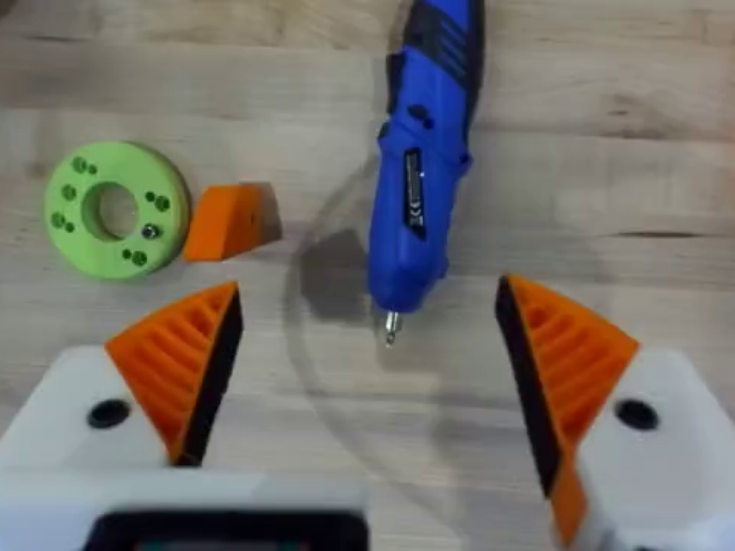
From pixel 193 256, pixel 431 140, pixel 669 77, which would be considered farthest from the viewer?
pixel 669 77

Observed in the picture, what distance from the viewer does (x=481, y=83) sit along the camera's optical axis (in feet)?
1.078

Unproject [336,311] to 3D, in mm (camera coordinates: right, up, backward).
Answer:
(-21, -24, -372)

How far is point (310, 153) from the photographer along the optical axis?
35.8cm

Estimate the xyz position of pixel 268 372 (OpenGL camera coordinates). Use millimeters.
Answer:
(-67, -66, -380)

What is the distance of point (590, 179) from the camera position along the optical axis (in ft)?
1.160

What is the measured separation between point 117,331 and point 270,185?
147 mm

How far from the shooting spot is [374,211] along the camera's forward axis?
1.079ft

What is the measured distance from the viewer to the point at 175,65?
0.354 metres

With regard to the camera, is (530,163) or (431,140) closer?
(431,140)

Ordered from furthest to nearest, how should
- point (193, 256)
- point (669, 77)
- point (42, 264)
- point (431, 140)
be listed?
point (42, 264) → point (669, 77) → point (431, 140) → point (193, 256)

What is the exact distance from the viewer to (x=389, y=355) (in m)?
0.375

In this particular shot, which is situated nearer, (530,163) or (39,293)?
(530,163)

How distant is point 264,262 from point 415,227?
0.110 meters

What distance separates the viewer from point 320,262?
1.207 feet

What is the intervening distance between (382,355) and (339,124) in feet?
0.504

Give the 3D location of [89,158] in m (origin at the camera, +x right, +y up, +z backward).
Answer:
(-0.173, 0.073, -0.345)

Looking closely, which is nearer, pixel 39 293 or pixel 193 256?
pixel 193 256

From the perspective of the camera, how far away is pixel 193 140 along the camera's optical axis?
0.360m

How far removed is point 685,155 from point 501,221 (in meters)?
0.118

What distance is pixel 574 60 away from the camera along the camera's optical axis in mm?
344

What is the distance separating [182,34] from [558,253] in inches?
10.89

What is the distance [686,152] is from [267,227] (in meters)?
0.267
